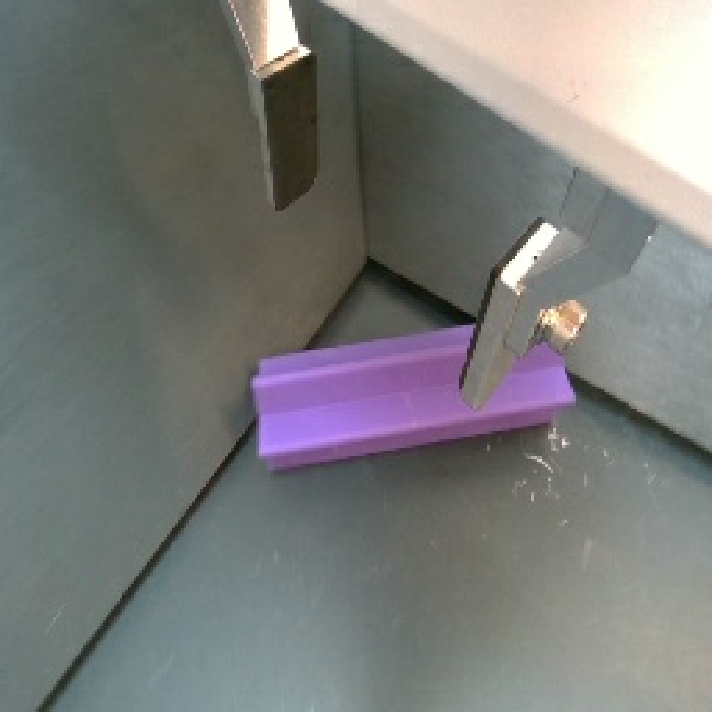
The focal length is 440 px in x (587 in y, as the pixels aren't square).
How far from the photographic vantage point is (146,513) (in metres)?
0.197

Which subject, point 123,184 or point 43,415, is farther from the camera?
point 123,184

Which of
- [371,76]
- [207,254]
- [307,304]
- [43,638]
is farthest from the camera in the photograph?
[371,76]

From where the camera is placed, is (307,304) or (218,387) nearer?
(218,387)

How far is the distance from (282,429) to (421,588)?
0.271ft

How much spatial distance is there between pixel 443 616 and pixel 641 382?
0.133m

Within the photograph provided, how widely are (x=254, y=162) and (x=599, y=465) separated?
0.708ft

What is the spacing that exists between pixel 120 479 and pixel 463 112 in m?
0.232

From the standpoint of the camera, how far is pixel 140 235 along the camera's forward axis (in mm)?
202

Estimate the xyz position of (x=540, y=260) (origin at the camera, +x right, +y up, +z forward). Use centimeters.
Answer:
(4.9, 1.9, 11.0)

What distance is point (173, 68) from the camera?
215 mm

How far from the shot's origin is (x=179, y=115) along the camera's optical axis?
215 mm

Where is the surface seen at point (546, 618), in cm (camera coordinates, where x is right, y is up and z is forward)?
(8.5, -8.4, 18.5)

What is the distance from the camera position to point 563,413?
0.232 meters

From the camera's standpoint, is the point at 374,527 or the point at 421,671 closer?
the point at 421,671

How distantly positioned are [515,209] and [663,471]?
12.5 cm

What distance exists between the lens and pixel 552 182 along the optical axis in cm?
23.3

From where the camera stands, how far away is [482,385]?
5.32 inches

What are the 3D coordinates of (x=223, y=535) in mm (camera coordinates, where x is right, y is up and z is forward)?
(-59, -64, 209)

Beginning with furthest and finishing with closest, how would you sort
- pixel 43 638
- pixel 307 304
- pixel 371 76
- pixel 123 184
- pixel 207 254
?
1. pixel 371 76
2. pixel 307 304
3. pixel 207 254
4. pixel 123 184
5. pixel 43 638

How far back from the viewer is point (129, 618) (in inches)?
7.57

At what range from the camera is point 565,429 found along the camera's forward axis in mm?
228

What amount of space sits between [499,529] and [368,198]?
0.168 meters
